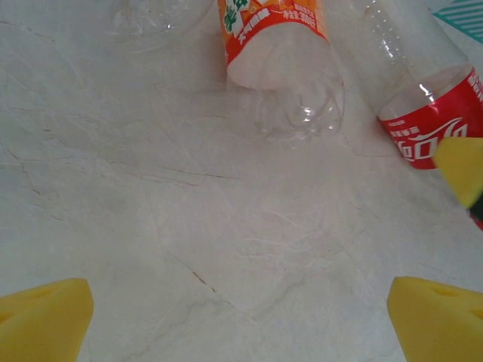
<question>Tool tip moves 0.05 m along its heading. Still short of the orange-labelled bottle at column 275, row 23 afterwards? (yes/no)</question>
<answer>Yes.</answer>
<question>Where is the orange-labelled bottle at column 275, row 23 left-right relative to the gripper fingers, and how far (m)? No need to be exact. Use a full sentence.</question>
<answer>Compared with the fingertips, the orange-labelled bottle at column 275, row 23 sits off to the side by 0.02 m to the right.</answer>
